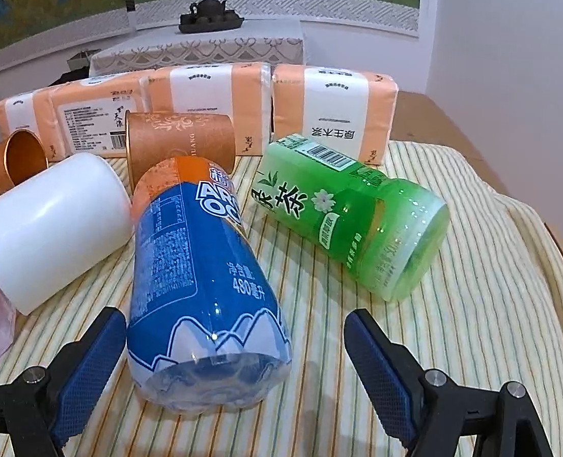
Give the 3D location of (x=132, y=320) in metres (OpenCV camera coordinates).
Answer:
(-0.056, 0.036, 0.107)

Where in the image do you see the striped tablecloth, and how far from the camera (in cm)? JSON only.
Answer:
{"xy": [461, 331], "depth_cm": 16.7}

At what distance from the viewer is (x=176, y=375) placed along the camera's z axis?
0.312 feet

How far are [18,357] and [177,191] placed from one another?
0.15m

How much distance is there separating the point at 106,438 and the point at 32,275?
9.8 cm

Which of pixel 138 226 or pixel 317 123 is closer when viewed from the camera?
pixel 138 226

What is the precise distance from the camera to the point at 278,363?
0.360 feet

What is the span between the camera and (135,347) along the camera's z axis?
0.327ft

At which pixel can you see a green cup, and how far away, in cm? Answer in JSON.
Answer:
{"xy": [355, 214], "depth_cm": 16.1}

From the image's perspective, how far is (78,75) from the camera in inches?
41.67

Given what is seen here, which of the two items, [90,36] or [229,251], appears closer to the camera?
[229,251]

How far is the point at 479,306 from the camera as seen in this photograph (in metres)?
0.18

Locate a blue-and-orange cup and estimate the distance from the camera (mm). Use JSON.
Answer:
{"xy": [202, 280], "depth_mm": 110}

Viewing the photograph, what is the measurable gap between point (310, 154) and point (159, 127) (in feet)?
0.38

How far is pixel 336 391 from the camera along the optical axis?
0.14m

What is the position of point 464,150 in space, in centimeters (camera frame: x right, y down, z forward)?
(71.9, -29.1, 104.0)

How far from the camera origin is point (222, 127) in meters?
0.24

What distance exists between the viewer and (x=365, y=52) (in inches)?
55.52

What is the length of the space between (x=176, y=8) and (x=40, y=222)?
164.8 cm

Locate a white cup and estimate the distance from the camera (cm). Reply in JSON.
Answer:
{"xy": [54, 224], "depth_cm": 13.9}

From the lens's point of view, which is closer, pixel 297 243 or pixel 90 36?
pixel 297 243
